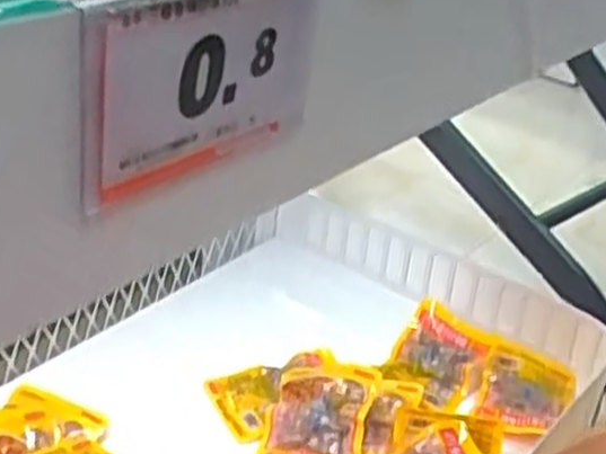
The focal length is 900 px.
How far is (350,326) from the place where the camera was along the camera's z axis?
913 mm

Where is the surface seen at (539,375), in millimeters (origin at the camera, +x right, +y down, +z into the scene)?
(210, 132, 800)

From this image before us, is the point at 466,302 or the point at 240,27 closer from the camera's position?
the point at 240,27

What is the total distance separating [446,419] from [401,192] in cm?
47.9

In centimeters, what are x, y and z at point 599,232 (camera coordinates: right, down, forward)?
(40.0, 0.8, 121.1)

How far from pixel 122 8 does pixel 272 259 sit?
24.29 inches

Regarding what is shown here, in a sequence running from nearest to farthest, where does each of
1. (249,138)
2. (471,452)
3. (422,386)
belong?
(249,138) → (471,452) → (422,386)

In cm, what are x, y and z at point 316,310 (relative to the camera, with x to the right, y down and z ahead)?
(1.3, 8.2, 89.3)

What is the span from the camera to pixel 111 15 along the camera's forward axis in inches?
9.24

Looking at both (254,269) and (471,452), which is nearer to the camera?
(471,452)

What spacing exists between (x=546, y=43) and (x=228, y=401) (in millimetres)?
393

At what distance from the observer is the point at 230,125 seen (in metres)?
0.293

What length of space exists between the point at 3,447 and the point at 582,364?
492mm

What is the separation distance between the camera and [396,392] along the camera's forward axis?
75.6cm

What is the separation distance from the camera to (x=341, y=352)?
3.030 ft

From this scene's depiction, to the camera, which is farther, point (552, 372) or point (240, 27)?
point (552, 372)

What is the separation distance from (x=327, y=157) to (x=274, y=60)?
0.198 feet

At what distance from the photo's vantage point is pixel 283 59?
303mm

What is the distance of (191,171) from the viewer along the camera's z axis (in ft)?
0.945

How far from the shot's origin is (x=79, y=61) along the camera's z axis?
0.759ft

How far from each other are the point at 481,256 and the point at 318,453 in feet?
2.091

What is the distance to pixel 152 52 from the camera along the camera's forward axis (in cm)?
25.3

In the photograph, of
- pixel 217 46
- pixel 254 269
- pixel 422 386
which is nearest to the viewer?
pixel 217 46
